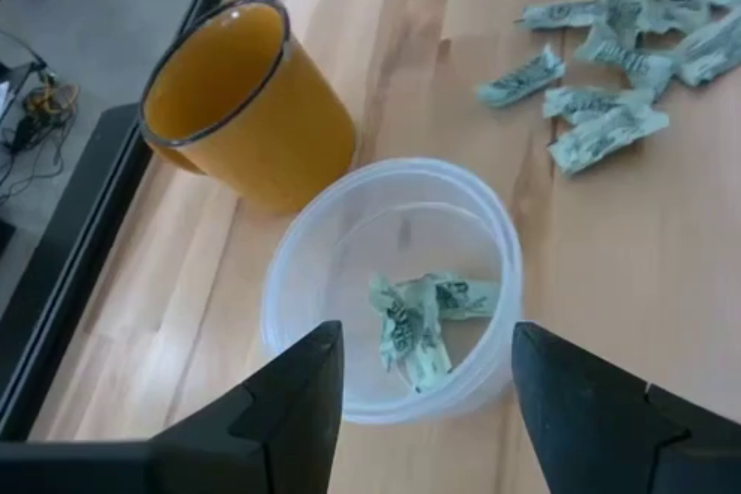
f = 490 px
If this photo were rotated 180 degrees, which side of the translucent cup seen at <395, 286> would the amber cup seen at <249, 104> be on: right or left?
right
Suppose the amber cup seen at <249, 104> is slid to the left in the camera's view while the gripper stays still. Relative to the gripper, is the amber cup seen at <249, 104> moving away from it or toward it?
away from it
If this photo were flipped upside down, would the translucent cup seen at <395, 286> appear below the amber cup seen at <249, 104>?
no
